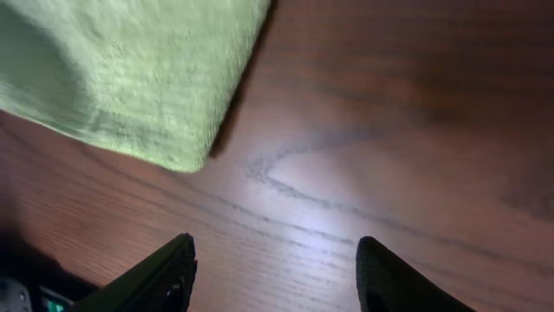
Operator: How far does the hand need to go straight ahead to be even with the cloth near 122,68? (Unit: cm) A rough figure will do. Number only.
Robot: 13
Operator: How far is the cloth near 122,68 displaced vertically from the end effector's aim, in the end effector frame? (Unit: cm) A rough figure will do.
Robot: 4 up
Operator: How far sideways must you move the gripper to be aligned with the cloth near 122,68? (Unit: cm) A rough figure will do.
Robot: 11 to the left
